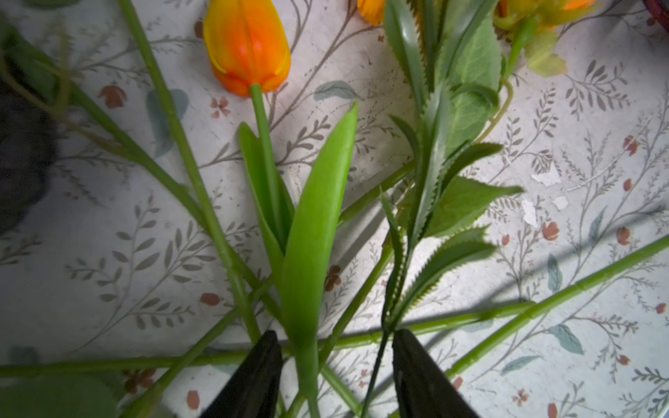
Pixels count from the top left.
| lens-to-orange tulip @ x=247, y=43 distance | 9.7 centimetres. |
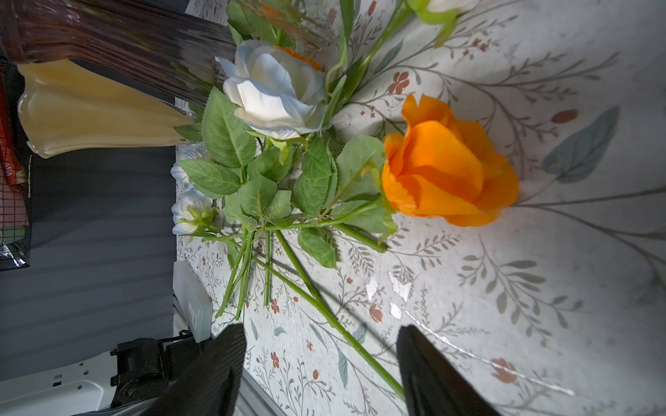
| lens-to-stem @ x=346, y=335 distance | 19.9 centimetres. |
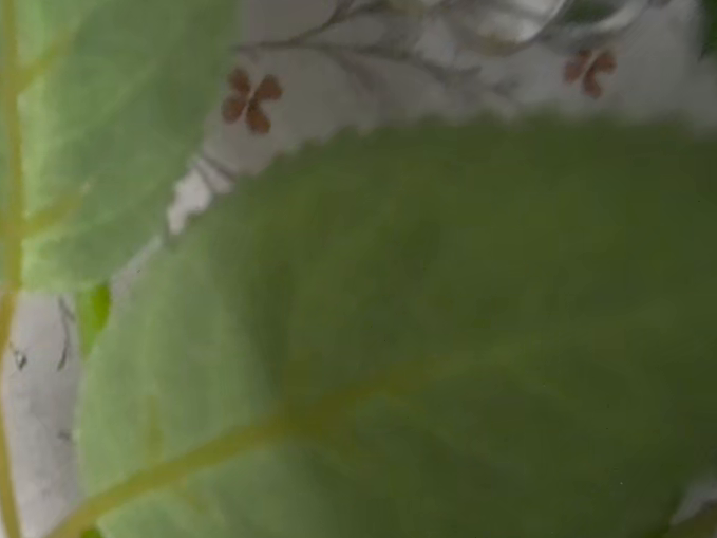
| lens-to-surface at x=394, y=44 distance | 17.0 centimetres. |
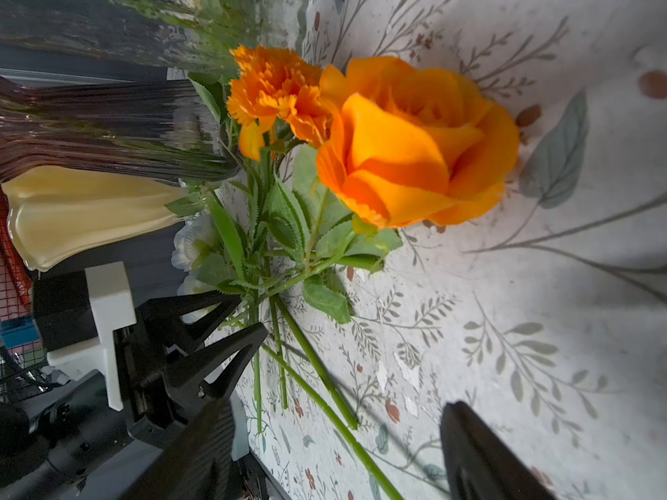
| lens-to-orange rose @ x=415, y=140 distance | 9.0 centimetres. |
